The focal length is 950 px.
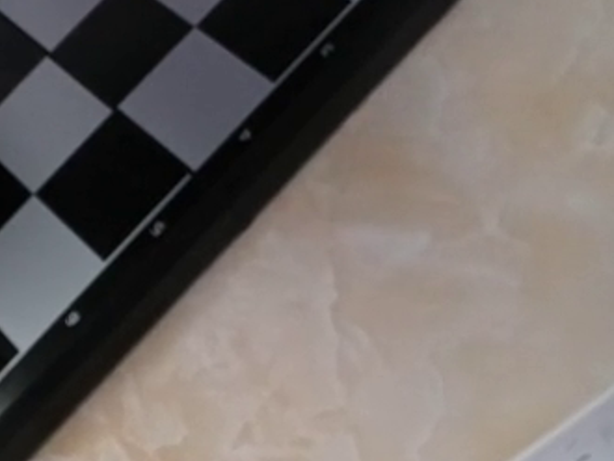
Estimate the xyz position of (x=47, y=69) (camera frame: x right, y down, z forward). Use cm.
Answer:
(-7.5, -4.7, 26.7)

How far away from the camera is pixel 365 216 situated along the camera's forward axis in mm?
246

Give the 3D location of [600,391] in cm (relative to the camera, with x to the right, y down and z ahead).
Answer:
(6.9, 3.7, 21.7)

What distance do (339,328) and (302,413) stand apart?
0.076 feet

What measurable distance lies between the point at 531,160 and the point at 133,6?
0.395 ft

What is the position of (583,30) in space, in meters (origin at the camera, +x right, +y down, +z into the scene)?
(0.076, -0.054, 0.253)

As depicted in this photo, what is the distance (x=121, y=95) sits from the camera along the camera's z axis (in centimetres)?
25.8

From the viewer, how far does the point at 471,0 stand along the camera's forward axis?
0.264 m

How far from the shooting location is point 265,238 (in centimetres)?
25.0

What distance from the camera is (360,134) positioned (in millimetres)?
256

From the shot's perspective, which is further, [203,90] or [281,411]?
[203,90]

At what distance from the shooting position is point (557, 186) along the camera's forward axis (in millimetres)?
238

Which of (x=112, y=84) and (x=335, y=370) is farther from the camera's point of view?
(x=112, y=84)

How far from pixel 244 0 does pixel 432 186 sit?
0.242ft

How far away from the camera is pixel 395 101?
0.257 metres

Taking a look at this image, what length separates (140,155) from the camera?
9.79 inches

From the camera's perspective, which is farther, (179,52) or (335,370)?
(179,52)

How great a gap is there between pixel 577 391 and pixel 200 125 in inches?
4.59

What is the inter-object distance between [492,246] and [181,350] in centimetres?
8.3

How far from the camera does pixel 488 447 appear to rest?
218 mm
